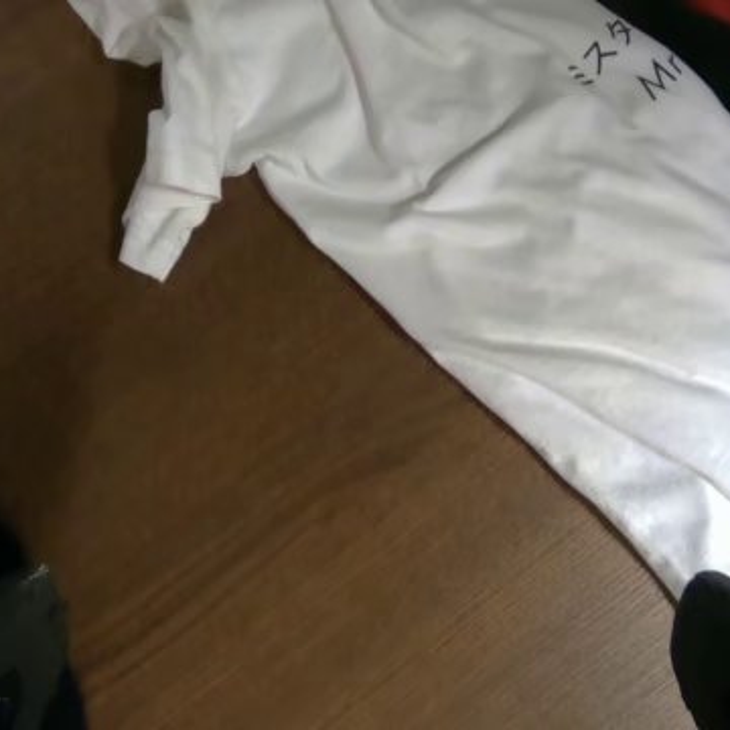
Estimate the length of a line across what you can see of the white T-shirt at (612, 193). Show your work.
Real size ≈ 18.5 cm
Endpoints: (487, 405), (687, 69)
Size in the image = √((687 − 487)² + (405 − 69)²) = 391 px
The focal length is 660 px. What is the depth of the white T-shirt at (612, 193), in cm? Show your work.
Depth = focal length × real size ÷ size in the image = 660 × 18.5 ÷ 391 = 31.2 cm
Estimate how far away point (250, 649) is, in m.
0.299
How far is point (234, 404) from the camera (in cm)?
32.0
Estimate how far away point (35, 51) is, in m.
0.359
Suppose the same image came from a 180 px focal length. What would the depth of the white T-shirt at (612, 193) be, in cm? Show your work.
Depth = focal length × real size ÷ size in the image = 180 × 18.5 ÷ 391 = 8.5 cm
